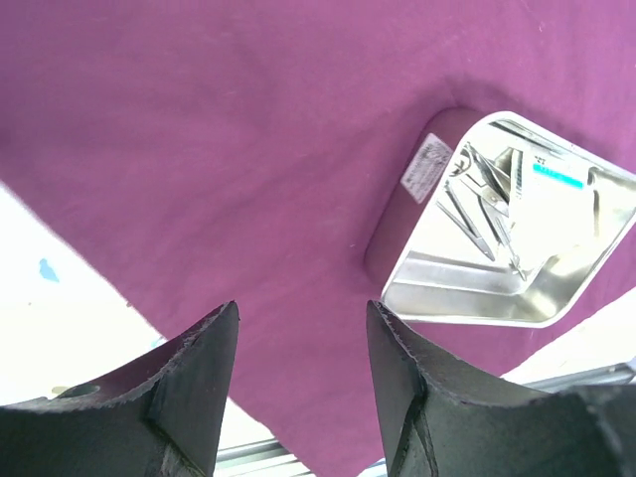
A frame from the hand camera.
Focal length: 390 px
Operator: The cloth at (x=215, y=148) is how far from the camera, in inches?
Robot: About 8.6 inches.
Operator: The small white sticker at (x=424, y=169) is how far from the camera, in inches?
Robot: About 10.1 inches.
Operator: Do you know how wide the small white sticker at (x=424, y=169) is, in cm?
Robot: That'd be about 3.9 centimeters.
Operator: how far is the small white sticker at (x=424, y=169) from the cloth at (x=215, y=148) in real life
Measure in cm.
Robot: ~13.3 centimeters
